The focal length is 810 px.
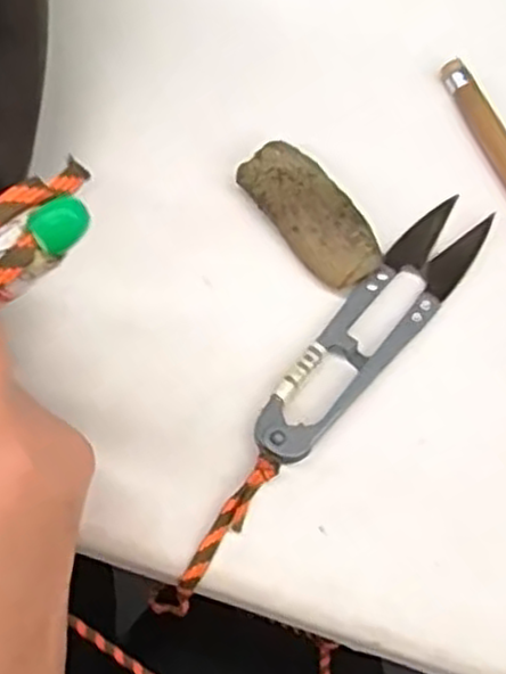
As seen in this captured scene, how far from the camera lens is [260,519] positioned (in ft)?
0.75

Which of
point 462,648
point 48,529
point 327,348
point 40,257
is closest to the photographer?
point 40,257

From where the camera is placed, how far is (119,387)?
0.24 metres

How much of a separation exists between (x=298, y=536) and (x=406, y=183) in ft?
0.39

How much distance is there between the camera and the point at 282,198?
0.825 feet

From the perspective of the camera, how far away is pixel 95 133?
0.27 meters

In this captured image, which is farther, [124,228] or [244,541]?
[124,228]

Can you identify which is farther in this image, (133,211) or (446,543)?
(133,211)

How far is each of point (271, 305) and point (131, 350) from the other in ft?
0.15

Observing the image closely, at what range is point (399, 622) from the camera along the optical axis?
224 millimetres

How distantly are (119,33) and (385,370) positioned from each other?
147 mm

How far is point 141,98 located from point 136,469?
125 mm

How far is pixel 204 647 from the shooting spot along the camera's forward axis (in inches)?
17.79

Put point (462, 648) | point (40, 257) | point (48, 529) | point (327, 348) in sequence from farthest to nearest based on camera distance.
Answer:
point (327, 348) → point (462, 648) → point (48, 529) → point (40, 257)

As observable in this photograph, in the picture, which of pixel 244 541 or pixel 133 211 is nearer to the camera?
pixel 244 541

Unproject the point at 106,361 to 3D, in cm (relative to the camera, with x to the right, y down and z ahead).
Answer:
(-4.4, 0.7, 24.1)

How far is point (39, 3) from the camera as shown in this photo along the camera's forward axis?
23.2cm

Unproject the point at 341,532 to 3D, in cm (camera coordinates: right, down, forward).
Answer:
(2.5, 5.5, 23.0)

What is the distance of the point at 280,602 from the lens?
0.23 metres

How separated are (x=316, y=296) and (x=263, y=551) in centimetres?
7.8

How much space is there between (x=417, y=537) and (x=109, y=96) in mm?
172

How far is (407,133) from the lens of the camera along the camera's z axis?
0.899 ft

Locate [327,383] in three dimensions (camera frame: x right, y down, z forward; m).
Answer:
(0.022, 0.014, 0.245)
